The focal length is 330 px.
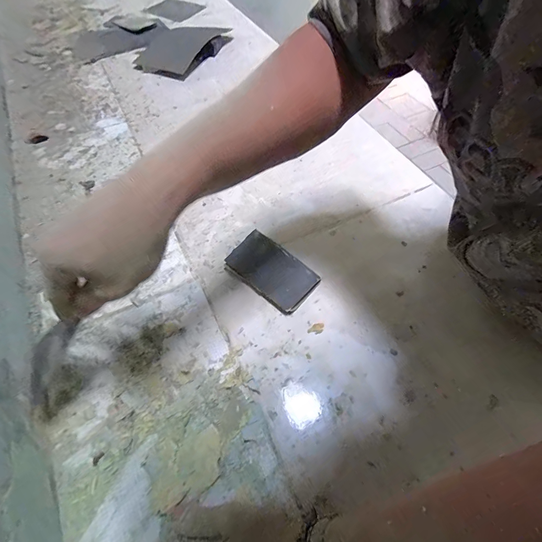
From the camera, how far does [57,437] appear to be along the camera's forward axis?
13.23 inches

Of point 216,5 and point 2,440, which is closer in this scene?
point 2,440

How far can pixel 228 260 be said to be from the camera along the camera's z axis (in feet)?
1.435

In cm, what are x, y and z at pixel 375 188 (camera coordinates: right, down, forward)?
(16.6, -13.2, 52.7)

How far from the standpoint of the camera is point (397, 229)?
1.589 ft

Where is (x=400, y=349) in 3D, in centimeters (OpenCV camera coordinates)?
(14.9, 9.0, 38.2)

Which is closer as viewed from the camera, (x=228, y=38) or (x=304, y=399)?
(x=304, y=399)

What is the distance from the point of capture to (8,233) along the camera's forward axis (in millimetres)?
454

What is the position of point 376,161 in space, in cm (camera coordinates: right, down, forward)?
(17.7, -18.2, 55.3)

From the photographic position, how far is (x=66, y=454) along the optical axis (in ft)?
1.072

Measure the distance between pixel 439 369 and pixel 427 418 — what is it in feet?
0.182

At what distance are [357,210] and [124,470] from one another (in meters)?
0.436

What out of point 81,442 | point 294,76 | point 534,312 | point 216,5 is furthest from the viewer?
point 216,5

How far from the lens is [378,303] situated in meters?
0.418

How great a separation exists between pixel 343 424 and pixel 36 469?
0.287 metres

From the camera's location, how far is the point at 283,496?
30.5cm

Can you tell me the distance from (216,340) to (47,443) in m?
0.194

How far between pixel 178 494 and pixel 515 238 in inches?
13.84

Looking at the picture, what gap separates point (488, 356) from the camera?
366 mm

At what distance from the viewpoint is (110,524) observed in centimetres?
29.7

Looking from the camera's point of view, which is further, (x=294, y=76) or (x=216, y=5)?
(x=216, y=5)

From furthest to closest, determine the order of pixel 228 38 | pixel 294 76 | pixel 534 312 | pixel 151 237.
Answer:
pixel 228 38, pixel 534 312, pixel 294 76, pixel 151 237

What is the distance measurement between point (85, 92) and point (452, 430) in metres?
0.860
